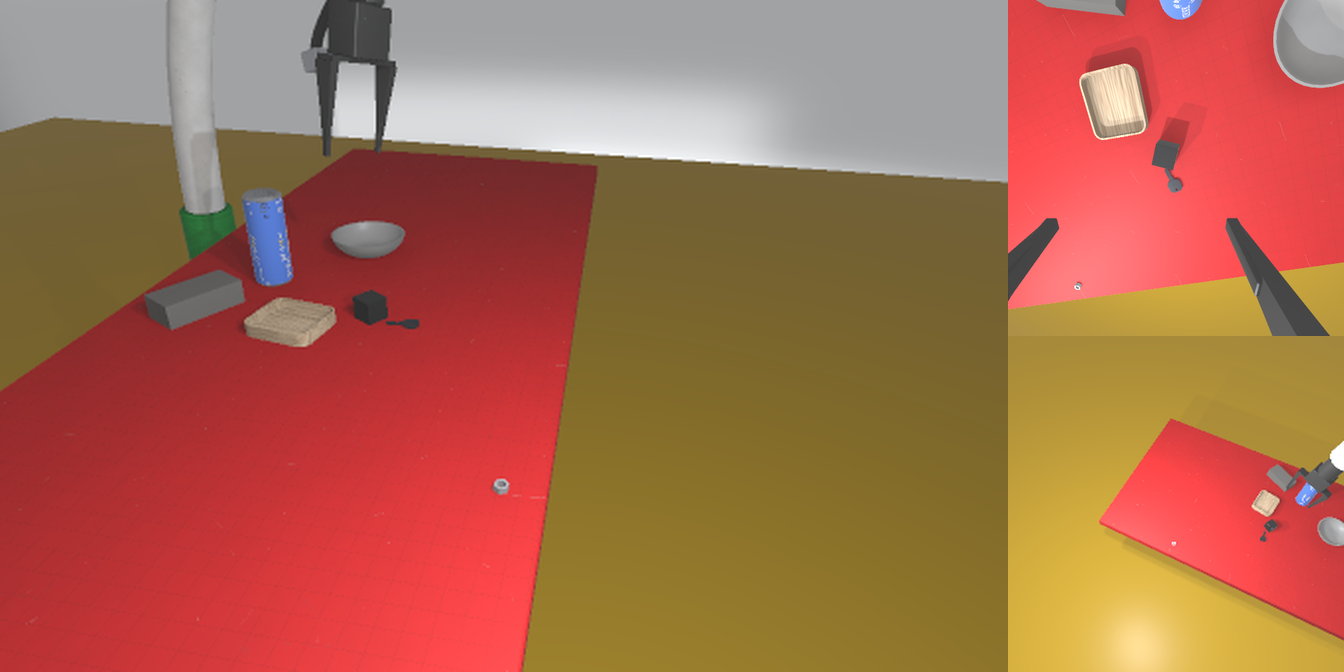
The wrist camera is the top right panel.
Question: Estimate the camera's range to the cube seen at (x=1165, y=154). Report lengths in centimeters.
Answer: It's 28.0 centimeters away.

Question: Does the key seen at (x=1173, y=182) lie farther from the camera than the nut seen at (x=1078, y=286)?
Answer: No.

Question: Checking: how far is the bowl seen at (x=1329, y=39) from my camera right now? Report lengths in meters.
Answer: 0.245 meters from the camera.

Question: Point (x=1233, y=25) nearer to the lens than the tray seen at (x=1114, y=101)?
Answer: Yes.

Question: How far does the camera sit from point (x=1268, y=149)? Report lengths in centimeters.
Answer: Somewhere near 29.8 centimeters.

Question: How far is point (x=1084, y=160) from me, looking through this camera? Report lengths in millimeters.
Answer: Roughly 330 millimeters from the viewpoint.

